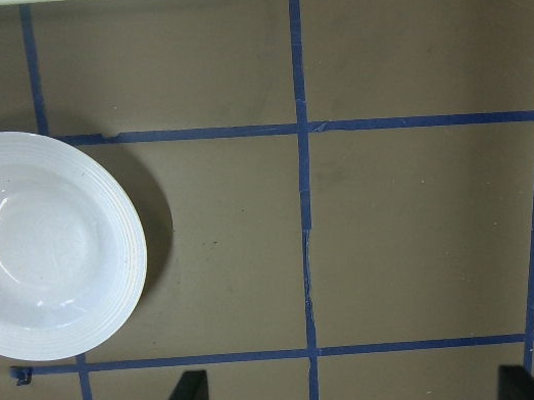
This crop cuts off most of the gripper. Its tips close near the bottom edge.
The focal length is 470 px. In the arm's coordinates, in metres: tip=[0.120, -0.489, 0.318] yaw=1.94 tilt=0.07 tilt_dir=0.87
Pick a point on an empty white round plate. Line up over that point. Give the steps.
Empty white round plate: pixel (52, 258)
Spot straight below the gripper: (316, 215)
Offset right in the picture ≈ -0.264 m
Offset up in the picture ≈ -0.036 m
Picture right, in the arm's axes = (cos(yaw), sin(yaw)) = (cos(1.94), sin(1.94)) = (-0.361, 0.933)
Picture up, in the arm's axes = (-sin(yaw), cos(yaw)) = (-0.933, -0.361)
Move = offset right * picture right + offset up * picture up = -0.264 * (-0.361, 0.933) + (-0.036) * (-0.933, -0.361) = (0.129, -0.233) m
Goal = tip + move = (0.120, -0.489) + (0.129, -0.233) = (0.249, -0.722) m
Length of the move = sqrt(0.129^2 + (-0.233)^2) = 0.266 m
Lined up before the move (within 0.02 m)? 0.266 >= 0.02, so no
